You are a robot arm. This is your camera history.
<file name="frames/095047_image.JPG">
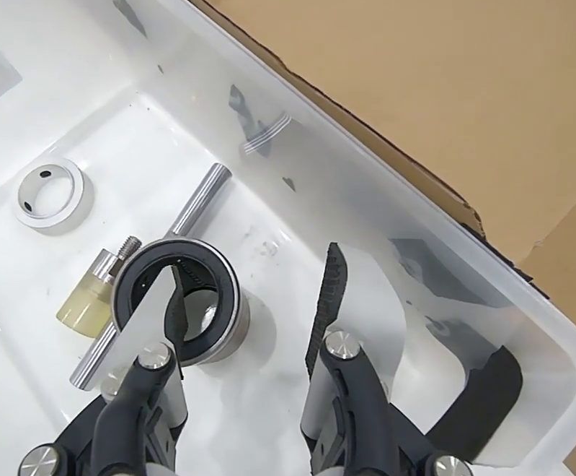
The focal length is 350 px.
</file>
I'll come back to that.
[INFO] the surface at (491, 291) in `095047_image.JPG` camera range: 4.4 in.
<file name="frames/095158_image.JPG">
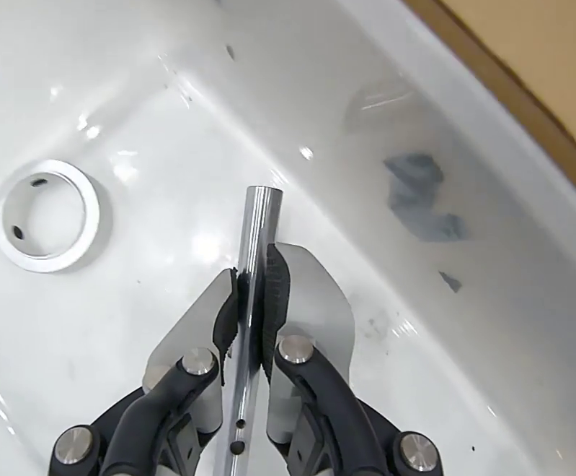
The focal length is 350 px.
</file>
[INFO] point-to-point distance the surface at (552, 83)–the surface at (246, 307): 4.8 in.
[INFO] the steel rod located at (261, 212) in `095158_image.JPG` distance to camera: 4.9 in.
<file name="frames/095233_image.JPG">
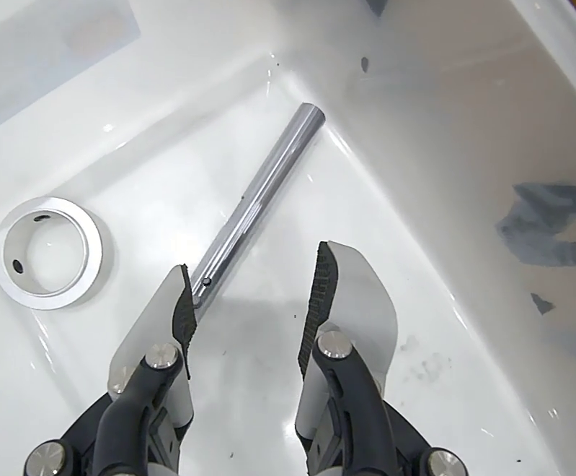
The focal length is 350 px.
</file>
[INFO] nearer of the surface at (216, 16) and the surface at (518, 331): The surface at (518, 331).
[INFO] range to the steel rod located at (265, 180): 6.6 in.
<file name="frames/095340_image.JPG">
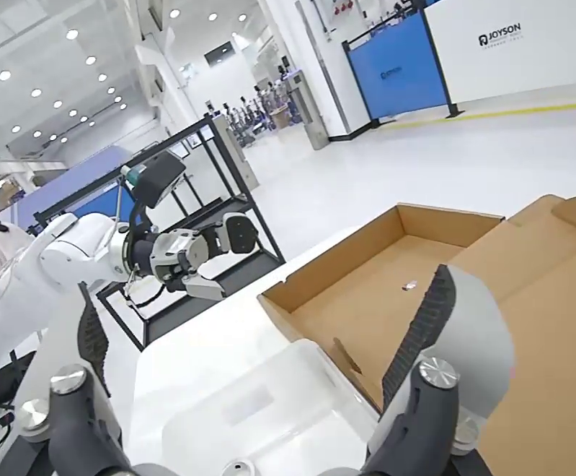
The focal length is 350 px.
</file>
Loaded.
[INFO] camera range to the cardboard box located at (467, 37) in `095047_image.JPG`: 7.6 in.
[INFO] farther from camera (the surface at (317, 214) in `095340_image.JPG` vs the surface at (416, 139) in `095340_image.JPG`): The surface at (416, 139) in `095340_image.JPG`.
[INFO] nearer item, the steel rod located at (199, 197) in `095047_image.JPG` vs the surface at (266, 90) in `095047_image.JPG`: The surface at (266, 90) in `095047_image.JPG`.
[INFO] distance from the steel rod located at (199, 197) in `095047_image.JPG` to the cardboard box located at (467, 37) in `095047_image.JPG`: 6.7 in.
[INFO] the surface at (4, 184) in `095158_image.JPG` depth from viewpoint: 5.9 in.
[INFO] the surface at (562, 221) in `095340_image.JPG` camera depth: 17.0 in.
